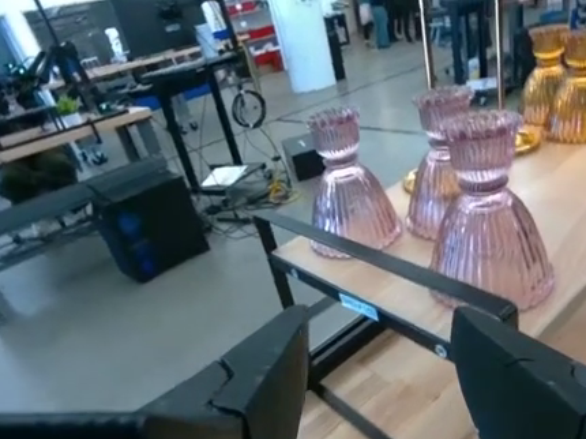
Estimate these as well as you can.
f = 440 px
Which side, left or right, should the arm veer to avoid clipping the gold holder seen at [585, 120]?
Left
Once the photo is flipped left to right, which side of the frame holds the gold holder seen at [585, 120], left or right?
Left
